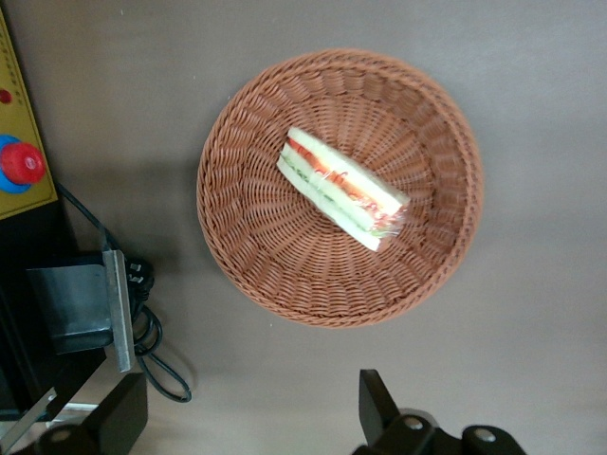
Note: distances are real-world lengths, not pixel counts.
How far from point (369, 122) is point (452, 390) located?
0.390m

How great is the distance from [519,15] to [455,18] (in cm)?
6.2

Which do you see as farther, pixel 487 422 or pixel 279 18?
pixel 487 422

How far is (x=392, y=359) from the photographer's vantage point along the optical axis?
507mm

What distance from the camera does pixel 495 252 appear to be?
0.449m

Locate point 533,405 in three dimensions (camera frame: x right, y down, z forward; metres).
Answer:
(0.324, 0.247, 0.521)

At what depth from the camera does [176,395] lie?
1.785 feet

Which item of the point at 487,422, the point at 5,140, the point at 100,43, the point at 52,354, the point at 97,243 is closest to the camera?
the point at 5,140

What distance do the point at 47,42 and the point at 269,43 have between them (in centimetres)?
24.0

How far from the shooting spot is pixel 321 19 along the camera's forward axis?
37.5cm

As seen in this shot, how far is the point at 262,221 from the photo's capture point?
1.426 feet

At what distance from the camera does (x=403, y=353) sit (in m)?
0.503

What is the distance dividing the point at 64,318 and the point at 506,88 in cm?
55.4

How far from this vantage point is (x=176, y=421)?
0.563 meters

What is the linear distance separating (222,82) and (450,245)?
0.304 m

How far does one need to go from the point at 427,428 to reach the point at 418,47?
38.1cm

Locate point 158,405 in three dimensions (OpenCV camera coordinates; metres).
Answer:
(-0.223, 0.262, 0.554)

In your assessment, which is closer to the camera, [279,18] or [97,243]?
[279,18]

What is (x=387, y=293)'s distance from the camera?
433mm

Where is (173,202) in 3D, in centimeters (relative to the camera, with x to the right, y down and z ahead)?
(-16.2, -3.6, 44.7)

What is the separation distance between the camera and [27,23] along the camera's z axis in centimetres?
39.0

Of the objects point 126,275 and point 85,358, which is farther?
point 85,358

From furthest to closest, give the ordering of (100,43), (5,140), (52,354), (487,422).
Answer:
(487,422) → (52,354) → (100,43) → (5,140)
